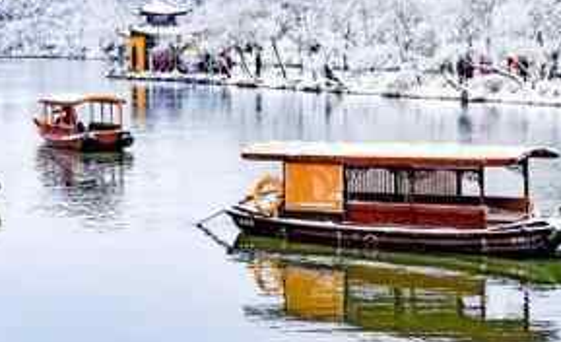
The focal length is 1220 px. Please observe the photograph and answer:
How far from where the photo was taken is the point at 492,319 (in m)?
22.1

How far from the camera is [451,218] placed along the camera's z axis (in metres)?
27.7

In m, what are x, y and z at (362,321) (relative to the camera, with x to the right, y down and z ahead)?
(1.45, 2.68, 21.88)

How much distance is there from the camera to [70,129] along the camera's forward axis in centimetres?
5019

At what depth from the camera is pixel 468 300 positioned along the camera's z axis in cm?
2358

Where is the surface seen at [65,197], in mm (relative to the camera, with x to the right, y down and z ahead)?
(-6526, 797, 36640)

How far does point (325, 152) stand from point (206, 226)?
4.13 metres

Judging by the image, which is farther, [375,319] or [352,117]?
[352,117]

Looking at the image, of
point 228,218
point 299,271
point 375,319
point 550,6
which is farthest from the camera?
point 550,6

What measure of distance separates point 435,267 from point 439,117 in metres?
37.7

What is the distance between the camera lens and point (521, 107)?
69.4 m

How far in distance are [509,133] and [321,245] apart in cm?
2778

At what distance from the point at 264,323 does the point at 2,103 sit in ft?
188

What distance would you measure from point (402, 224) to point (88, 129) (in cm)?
2497

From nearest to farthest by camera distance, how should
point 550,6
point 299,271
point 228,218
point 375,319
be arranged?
1. point 375,319
2. point 299,271
3. point 228,218
4. point 550,6

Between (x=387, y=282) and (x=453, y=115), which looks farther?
(x=453, y=115)

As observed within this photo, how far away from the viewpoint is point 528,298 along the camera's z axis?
77.8 feet

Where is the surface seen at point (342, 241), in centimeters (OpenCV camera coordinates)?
(141, 161, 2787)

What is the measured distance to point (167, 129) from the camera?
58232 millimetres

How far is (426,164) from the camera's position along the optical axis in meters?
28.0

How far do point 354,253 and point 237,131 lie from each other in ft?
95.3

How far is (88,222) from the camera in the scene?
3200 cm

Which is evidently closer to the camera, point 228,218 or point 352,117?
point 228,218
